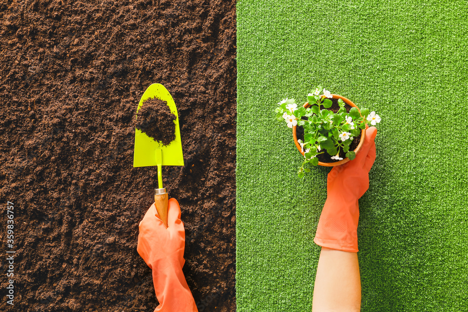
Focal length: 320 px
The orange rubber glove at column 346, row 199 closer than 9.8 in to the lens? No.
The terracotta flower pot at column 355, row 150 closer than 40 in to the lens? Yes.
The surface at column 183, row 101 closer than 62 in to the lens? Yes.
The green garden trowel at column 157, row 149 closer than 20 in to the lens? No.
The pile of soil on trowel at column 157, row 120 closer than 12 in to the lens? No.
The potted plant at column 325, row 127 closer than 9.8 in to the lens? No.
